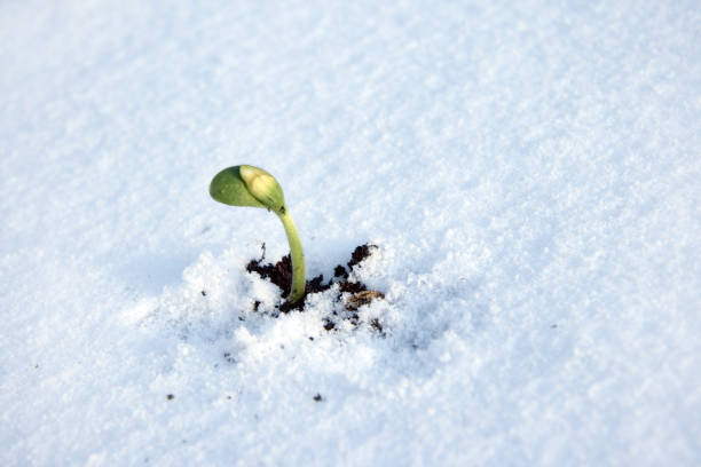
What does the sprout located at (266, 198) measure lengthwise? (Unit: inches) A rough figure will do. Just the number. 2
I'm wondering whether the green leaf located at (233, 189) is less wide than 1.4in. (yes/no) yes
